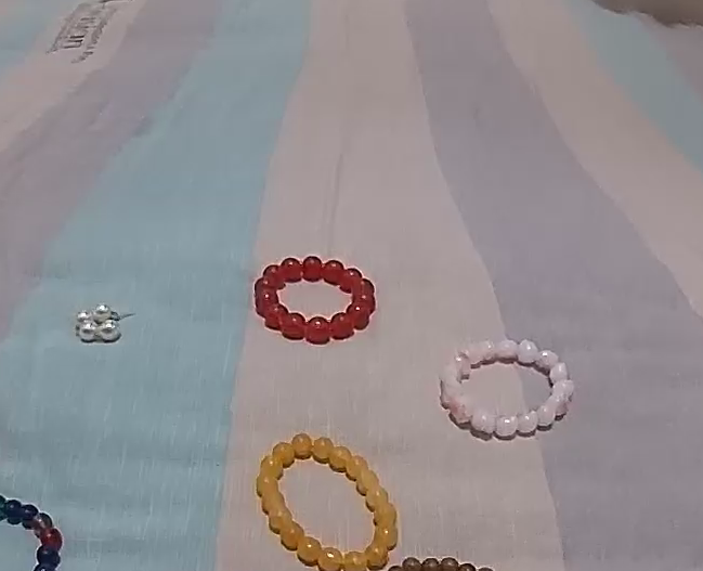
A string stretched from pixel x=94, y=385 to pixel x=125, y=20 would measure 893 mm.
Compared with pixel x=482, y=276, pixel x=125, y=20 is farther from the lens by 593 mm.
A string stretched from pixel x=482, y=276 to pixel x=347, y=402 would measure 149 mm.
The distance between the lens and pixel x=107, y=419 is 316 mm.
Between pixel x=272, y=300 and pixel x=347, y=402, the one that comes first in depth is pixel x=347, y=402.
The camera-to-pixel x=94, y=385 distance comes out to 334 mm.
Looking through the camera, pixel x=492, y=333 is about 382 mm away.
